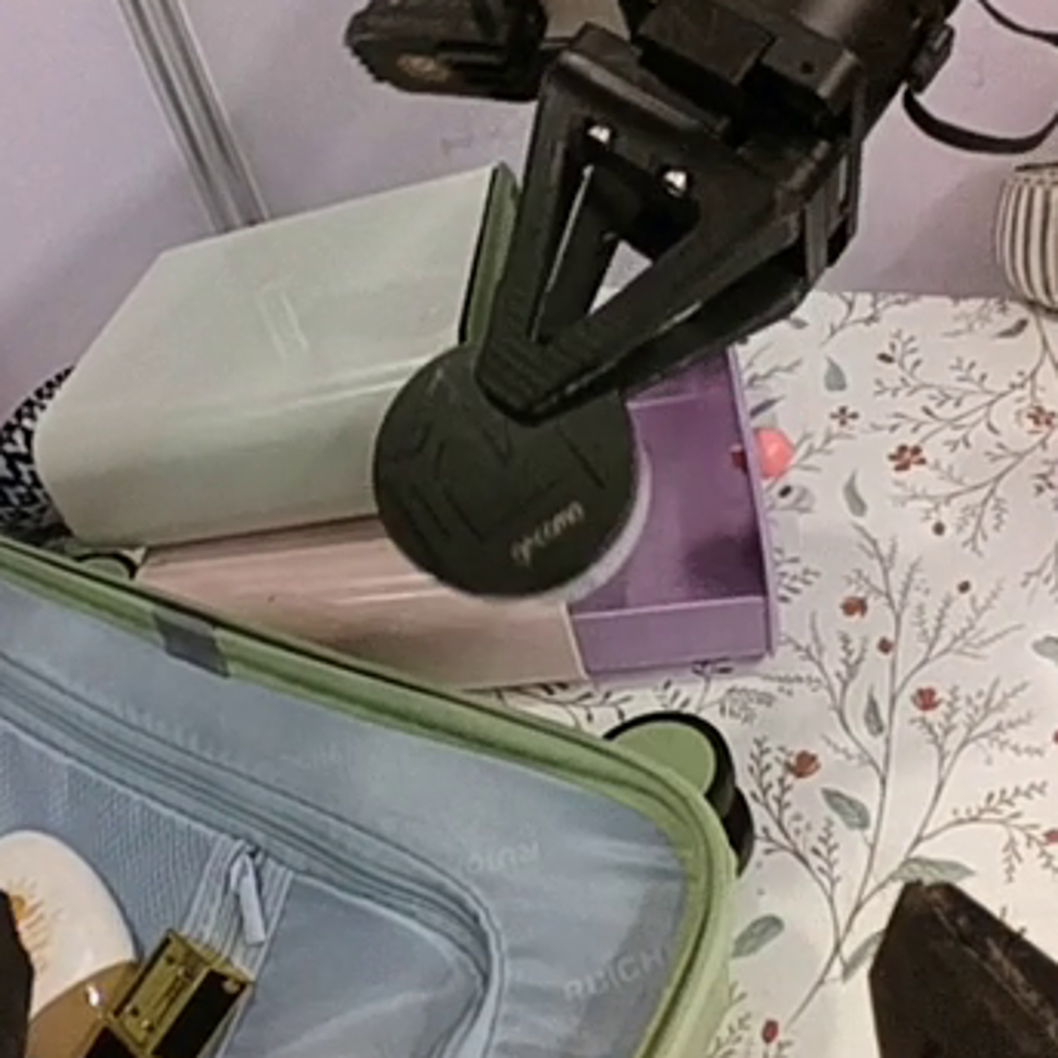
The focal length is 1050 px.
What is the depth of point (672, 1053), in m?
0.204
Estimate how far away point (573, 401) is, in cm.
23.8
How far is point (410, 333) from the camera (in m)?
0.386
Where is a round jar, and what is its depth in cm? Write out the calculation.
Location: (515, 505)
Endpoints: (375, 437), (629, 524)
Size in pixels = sqrt((629 - 375)**2 + (524 - 437)**2) = 268 px
Actual size ~ 6.6 cm
Depth = focal length * actual size / size in pixels = 1050 * 6.6 / 268 = 25.9 cm
